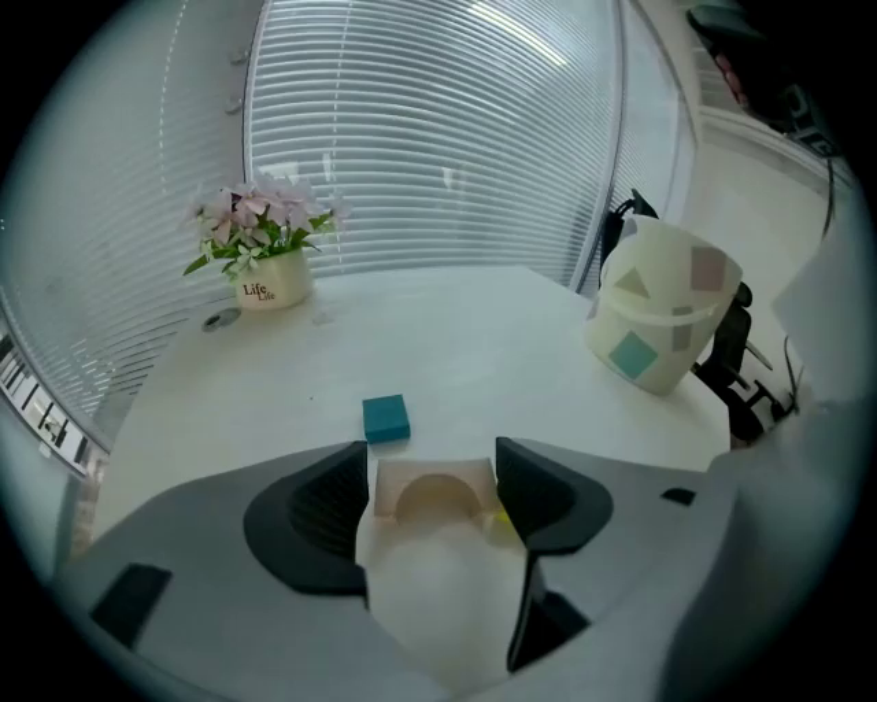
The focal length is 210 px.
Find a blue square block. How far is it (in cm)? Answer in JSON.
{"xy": [387, 420], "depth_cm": 13.4}
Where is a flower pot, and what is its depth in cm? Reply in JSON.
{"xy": [261, 281], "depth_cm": 22.9}
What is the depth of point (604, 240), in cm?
56.5
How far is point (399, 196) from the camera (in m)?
0.349
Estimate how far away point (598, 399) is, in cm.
18.1
